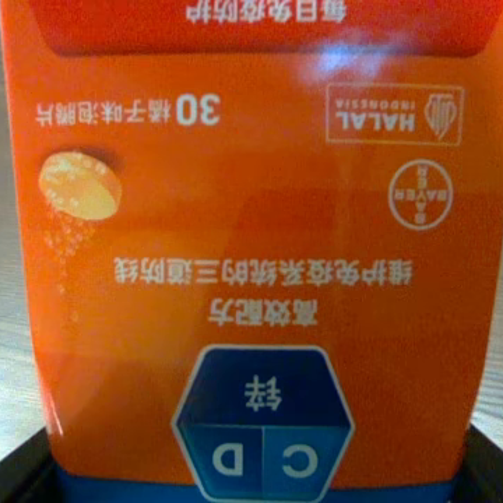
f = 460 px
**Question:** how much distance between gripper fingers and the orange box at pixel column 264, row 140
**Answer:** 6.2cm

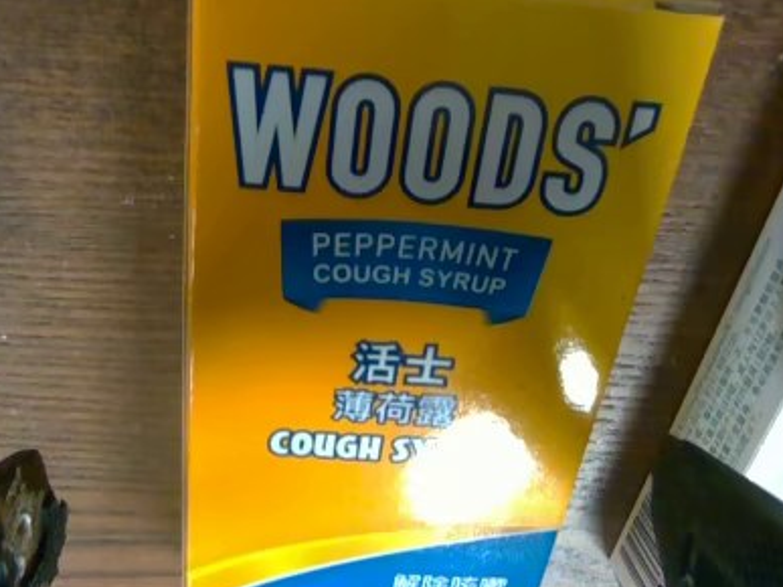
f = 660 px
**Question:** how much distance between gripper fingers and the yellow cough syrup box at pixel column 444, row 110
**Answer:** 5.6cm

